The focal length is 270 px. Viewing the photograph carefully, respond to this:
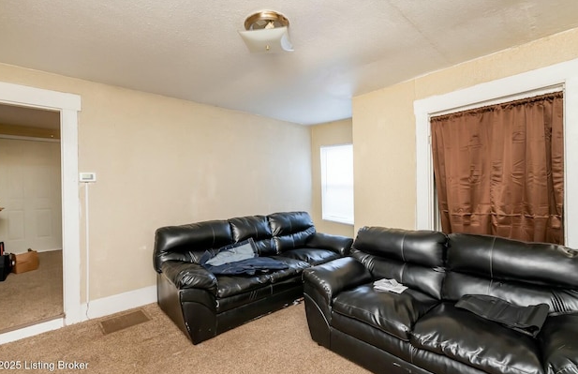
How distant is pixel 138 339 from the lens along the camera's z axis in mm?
2367

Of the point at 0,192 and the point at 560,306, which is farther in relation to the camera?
the point at 0,192

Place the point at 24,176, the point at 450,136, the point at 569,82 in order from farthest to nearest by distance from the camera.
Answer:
1. the point at 24,176
2. the point at 450,136
3. the point at 569,82

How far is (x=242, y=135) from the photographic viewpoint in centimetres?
409

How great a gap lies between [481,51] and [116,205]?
379 cm

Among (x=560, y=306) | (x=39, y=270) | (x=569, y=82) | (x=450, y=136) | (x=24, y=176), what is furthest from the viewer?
(x=24, y=176)

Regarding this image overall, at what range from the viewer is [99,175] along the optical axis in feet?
9.38

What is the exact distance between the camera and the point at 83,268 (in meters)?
2.77

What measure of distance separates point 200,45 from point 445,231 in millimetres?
2800

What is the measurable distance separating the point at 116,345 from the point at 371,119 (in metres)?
3.38

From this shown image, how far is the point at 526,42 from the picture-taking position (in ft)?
7.18

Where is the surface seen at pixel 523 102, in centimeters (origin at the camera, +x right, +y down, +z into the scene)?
(190, -68, 225)

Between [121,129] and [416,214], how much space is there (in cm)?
331

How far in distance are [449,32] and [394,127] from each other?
1.17 meters

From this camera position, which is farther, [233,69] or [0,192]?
[0,192]

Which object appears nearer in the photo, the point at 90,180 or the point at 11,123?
the point at 90,180

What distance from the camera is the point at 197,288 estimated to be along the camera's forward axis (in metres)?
2.30

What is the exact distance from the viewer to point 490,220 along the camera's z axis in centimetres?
246

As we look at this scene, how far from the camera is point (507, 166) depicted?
92.1 inches

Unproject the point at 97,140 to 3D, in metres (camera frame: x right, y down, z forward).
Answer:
(-1.99, -0.49, 2.85)

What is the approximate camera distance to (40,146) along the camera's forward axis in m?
5.15

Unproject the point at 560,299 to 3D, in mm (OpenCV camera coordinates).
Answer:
(1673, 693, 1697)

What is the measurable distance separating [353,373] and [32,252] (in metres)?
5.06
